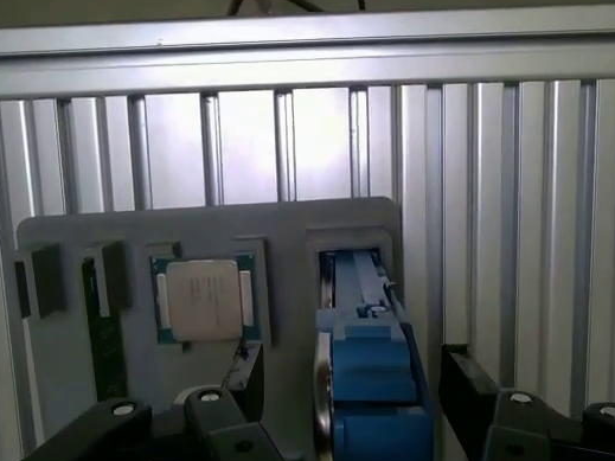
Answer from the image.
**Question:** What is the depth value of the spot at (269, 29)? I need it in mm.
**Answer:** The camera is 242 millimeters from the spot at (269, 29).

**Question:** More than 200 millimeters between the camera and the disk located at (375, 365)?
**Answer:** nope

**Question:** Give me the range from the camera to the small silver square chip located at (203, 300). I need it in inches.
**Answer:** 9.4 inches from the camera.

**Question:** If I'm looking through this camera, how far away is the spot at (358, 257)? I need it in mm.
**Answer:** The spot at (358, 257) sits about 213 millimeters away.

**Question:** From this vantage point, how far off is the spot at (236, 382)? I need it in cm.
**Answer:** Looks like 12.0 centimeters.

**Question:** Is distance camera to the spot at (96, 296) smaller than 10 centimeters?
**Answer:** nope

